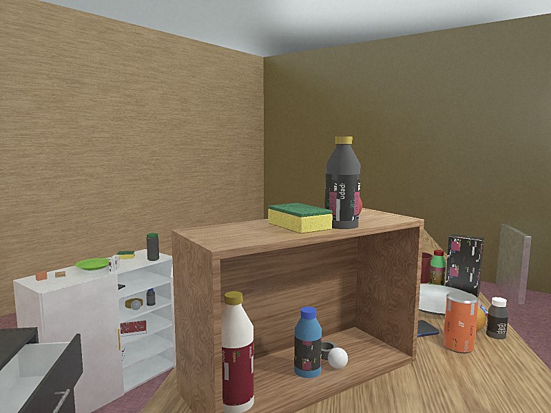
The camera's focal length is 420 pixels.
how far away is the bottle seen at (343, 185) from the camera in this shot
73.5 centimeters.

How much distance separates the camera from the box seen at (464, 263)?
125.1 centimeters.

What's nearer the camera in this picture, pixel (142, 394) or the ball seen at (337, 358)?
The ball seen at (337, 358).

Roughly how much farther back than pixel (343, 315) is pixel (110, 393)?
123.7 centimeters.

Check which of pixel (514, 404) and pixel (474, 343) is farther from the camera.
Pixel (474, 343).

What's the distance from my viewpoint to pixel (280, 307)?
88.9 centimeters.

